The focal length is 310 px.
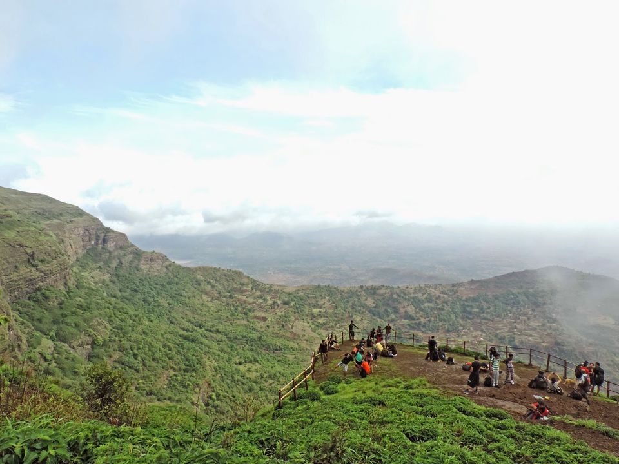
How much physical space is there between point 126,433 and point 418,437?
9.12m

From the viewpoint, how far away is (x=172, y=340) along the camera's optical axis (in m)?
57.1

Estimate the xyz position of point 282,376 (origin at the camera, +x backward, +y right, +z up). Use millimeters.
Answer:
(-52344, -4656, -24592)

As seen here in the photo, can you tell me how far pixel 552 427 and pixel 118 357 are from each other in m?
51.1

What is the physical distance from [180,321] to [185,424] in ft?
205

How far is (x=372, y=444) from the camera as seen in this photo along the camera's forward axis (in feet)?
29.9

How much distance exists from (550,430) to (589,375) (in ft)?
30.9

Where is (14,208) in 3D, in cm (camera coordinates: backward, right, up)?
(-7956, -7618, 608)

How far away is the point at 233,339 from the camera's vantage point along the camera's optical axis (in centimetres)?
6894

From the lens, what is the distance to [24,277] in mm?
46750

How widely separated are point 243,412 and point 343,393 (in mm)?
8406

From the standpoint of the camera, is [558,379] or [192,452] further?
[558,379]

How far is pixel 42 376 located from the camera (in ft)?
60.7

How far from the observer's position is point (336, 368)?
20.8 metres

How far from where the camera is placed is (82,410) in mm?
11617

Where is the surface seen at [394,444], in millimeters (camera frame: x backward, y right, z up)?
(-9688, 2686, -6680)

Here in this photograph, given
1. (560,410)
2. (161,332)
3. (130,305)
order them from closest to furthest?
(560,410) → (161,332) → (130,305)

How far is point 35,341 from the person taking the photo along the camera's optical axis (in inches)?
1495

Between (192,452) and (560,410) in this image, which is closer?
(192,452)

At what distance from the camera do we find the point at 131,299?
7262 cm

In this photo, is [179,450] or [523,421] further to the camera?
[523,421]

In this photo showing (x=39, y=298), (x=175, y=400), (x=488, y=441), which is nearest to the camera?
(x=488, y=441)

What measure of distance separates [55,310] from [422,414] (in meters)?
56.2
